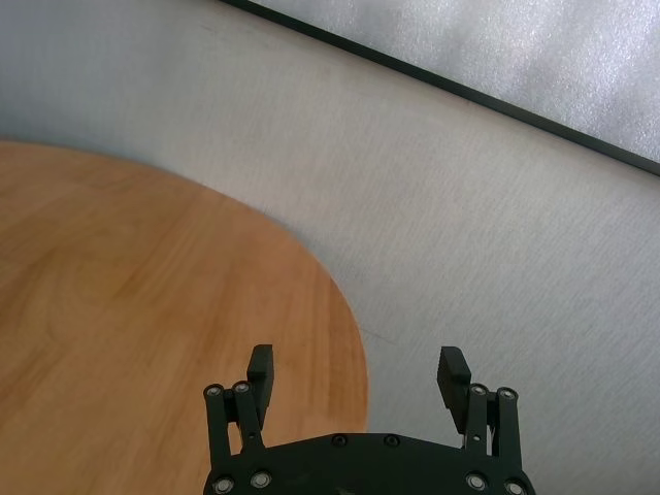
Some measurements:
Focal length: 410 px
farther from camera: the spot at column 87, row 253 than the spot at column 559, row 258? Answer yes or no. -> No
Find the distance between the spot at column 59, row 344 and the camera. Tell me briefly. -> Close to 11.5 inches.
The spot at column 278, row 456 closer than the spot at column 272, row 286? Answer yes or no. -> Yes
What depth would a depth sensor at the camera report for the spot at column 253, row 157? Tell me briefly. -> Its depth is about 22.2 inches.
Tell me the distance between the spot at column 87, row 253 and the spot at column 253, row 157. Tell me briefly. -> It's about 10.0 inches.
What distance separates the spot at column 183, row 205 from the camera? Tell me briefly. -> It's roughly 20.8 inches from the lens.
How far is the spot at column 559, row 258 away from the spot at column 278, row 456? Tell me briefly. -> Straight line: 19.9 inches.
